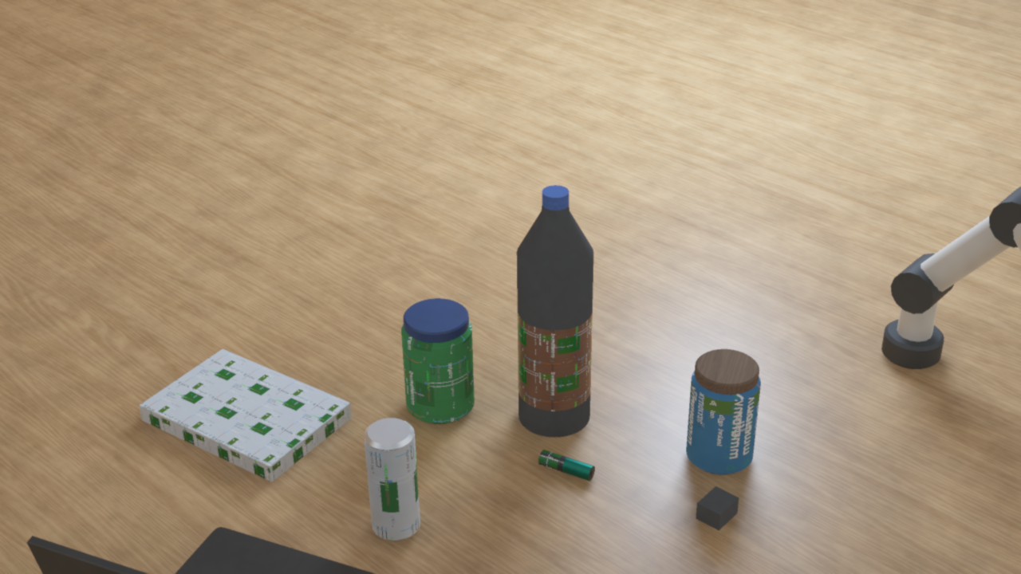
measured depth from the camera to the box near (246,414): 1.62 m
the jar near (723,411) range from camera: 1.49 m
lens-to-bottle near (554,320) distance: 1.52 m
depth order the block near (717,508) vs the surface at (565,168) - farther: The surface at (565,168)
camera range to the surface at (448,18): 2.80 m
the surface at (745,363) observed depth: 1.51 m
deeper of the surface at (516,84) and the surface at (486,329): The surface at (516,84)
